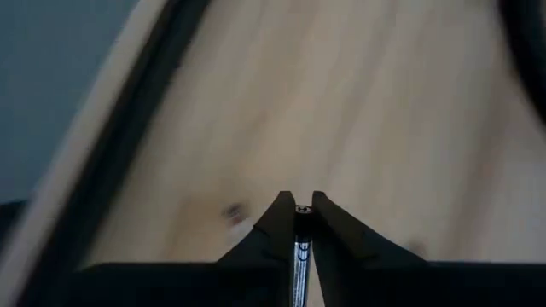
Tell me the distance between the camera and the surface at [380, 231]. A rough figure will do. Answer: The distance between the lens and the surface at [380, 231] is 214mm.
Is the surface at [328, 270] less than 32mm away from where the picture was taken? Answer: no
What's the distance from my viewpoint to the surface at [111, 68]? A rough figure will do. Answer: The depth of the surface at [111, 68] is 164mm.
Which one is closer up, the surface at [451, 71] or the surface at [213, 203]? Answer: Of the surface at [451, 71] and the surface at [213, 203], the one in front from the camera's view is the surface at [213, 203].
